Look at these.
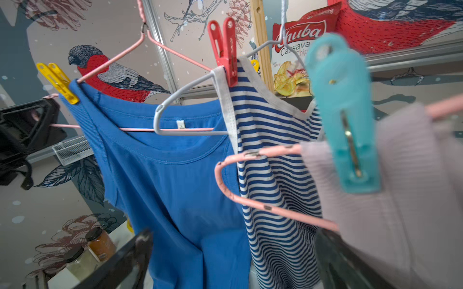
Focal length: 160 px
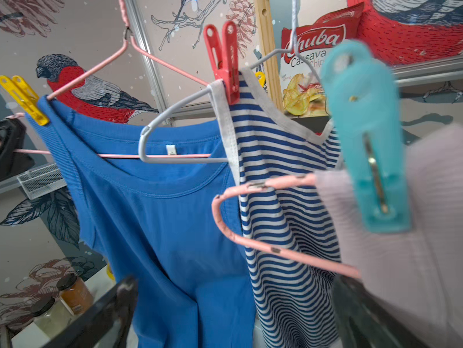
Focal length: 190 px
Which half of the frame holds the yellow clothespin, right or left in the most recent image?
Left.
